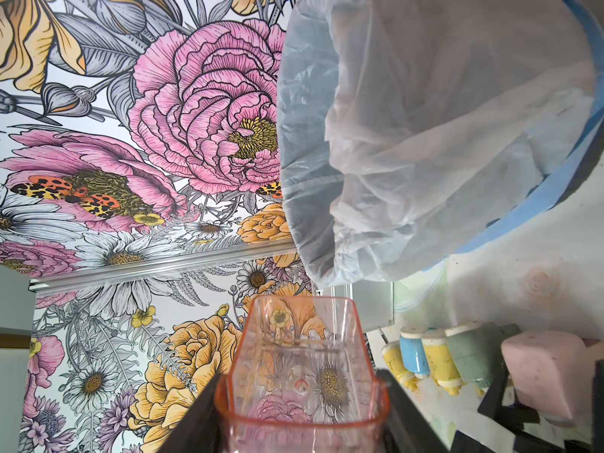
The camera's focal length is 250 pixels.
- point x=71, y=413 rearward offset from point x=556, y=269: 34.1 cm
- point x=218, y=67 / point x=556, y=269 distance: 47.3 cm
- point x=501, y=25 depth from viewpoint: 17.3 cm
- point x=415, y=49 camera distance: 14.8 cm
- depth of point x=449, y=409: 47.4 cm
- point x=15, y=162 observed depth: 39.8 cm
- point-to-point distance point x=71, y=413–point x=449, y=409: 90.7 cm
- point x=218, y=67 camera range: 33.9 cm
